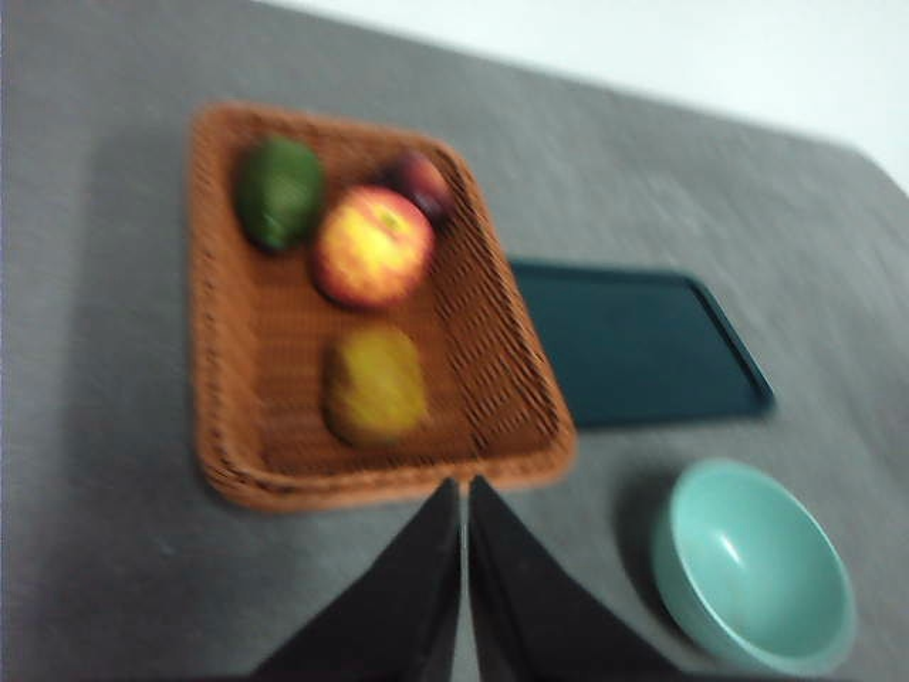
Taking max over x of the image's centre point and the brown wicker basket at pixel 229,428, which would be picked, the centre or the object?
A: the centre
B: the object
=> A: the centre
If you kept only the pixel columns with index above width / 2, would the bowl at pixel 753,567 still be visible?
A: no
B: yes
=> B: yes
